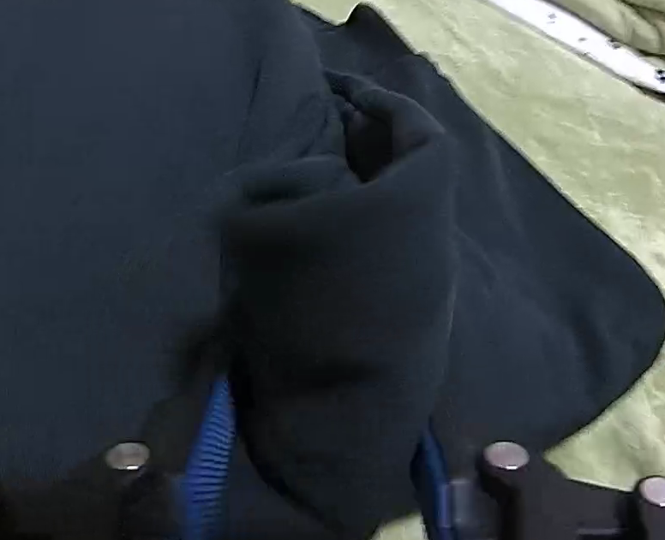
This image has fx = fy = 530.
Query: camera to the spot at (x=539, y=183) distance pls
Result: Approximately 29.5cm.
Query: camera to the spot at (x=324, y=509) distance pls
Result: Approximately 11.5cm.
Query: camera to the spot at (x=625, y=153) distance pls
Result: Approximately 46.9cm.
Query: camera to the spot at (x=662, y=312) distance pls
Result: Approximately 24.8cm.
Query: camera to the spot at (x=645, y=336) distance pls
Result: Approximately 23.9cm.
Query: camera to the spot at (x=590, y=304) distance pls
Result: Approximately 24.4cm.
